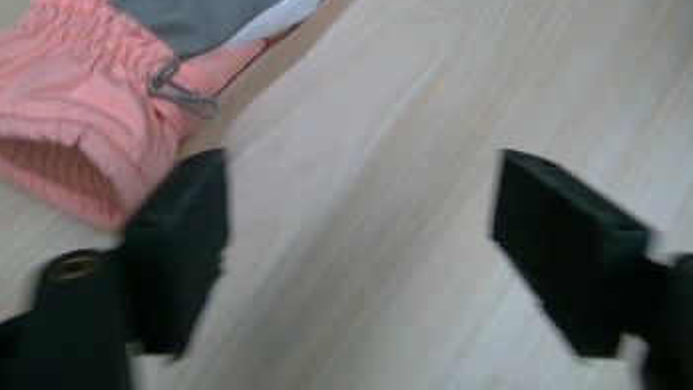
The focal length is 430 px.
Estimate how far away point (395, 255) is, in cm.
17.3
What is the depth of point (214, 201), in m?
0.09
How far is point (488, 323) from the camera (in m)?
0.16
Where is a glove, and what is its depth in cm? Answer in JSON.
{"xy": [70, 96], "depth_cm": 13.8}
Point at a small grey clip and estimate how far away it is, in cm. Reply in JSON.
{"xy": [200, 104], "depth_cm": 16.7}
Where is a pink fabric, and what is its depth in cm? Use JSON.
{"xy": [32, 88], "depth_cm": 13.7}
